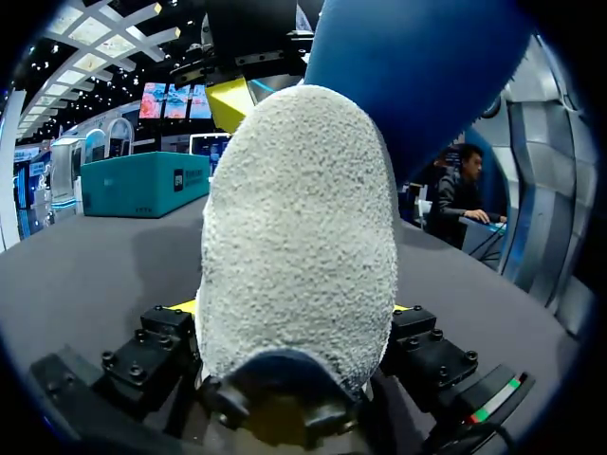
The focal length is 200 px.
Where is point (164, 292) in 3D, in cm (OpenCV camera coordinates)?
(-11.9, 5.9, 14.6)

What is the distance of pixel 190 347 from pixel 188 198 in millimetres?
526

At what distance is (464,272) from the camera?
0.705 feet

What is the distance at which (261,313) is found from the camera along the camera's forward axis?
0.045 m

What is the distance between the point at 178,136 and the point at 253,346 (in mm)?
5398

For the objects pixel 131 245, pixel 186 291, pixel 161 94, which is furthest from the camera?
pixel 161 94

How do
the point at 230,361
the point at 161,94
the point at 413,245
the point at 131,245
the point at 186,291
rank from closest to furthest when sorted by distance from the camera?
the point at 230,361 → the point at 186,291 → the point at 131,245 → the point at 413,245 → the point at 161,94

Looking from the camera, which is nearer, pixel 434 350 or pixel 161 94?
pixel 434 350

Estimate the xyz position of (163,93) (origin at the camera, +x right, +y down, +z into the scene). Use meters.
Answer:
(-3.356, -3.369, 3.367)

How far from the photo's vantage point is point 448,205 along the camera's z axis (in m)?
1.091

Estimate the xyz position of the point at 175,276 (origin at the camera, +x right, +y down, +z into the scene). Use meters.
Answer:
(-0.124, 0.051, 0.175)

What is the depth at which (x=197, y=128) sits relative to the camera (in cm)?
415.4

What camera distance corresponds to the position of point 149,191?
0.330 m

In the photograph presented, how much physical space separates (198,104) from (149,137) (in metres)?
1.501

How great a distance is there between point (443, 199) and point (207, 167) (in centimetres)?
143.4

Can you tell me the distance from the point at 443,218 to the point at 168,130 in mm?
5498

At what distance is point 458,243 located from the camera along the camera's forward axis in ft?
3.296

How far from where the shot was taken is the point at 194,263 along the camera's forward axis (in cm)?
20.5

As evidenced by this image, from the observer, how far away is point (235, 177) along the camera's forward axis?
0.051m

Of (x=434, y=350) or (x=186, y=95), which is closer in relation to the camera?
(x=434, y=350)

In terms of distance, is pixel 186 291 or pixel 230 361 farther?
pixel 186 291

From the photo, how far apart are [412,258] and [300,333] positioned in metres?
0.281

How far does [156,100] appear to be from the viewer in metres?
3.343
